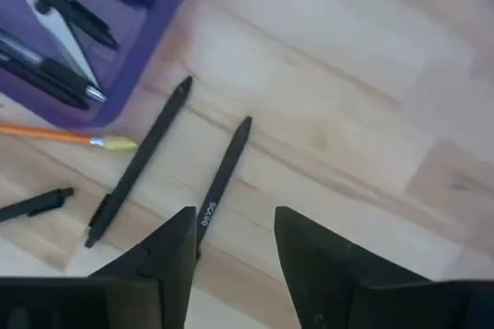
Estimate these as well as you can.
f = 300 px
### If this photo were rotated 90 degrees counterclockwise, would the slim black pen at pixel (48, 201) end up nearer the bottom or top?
Bottom.

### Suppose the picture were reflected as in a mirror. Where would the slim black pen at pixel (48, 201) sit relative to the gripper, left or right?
Right.

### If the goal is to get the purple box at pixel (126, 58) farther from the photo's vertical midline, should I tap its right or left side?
Right.

